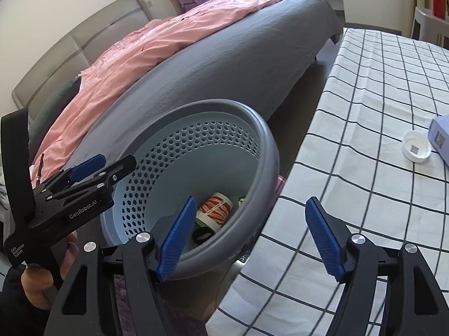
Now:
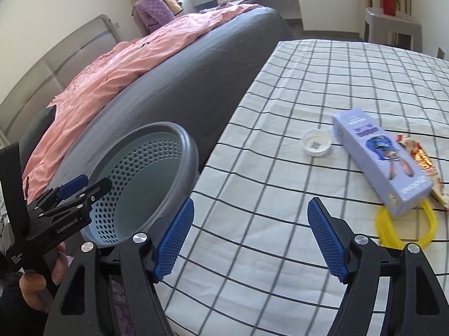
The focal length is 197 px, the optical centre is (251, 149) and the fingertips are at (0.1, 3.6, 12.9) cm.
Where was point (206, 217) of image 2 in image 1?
[304, 234]
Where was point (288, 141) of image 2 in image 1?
[386, 141]
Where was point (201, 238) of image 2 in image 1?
[295, 262]
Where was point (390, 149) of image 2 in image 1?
out of view
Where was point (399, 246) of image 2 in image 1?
out of view
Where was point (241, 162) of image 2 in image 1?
[343, 162]
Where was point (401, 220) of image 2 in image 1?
out of view
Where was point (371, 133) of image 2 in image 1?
out of view
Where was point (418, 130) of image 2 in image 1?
out of view
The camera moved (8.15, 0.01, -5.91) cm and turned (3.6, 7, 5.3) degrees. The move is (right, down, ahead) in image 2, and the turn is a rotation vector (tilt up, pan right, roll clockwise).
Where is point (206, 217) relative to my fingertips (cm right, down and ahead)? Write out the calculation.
Same point in image 1: (304, 234)
Lens distortion: too large to triangulate
Depth by eye ≈ 20.6 cm
Right of the camera ≈ -4.9 cm
Down from the camera ≈ 7.6 cm
Offset = (right, down, depth) - fingertips = (-4.9, 7.6, 20.6) - (0.1, 3.6, 12.9) = (-5.0, 4.0, 7.7) cm
Would closing now pinch that exact spot? no
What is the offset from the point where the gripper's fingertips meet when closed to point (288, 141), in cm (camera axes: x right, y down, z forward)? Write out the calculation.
Same point in image 1: (386, 141)
Lens distortion: too large to triangulate
Depth by eye ≈ 26.3 cm
Right of the camera = (x - centre x) * depth / focal length = (288 - 251) * 26.3 / 197 = 4.9 cm
Down from the camera = (y - centre y) * depth / focal length = (141 - 149) * 26.3 / 197 = -1.1 cm
Offset = (right, down, depth) - fingertips = (4.9, -1.1, 26.3) - (0.1, 3.6, 12.9) = (4.8, -4.7, 13.4) cm
Would closing now pinch that exact spot? no
